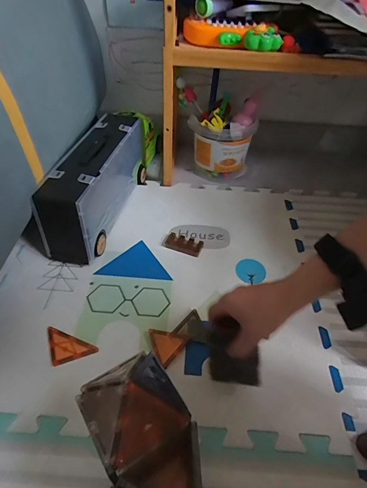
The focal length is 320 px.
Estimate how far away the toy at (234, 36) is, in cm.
64.7
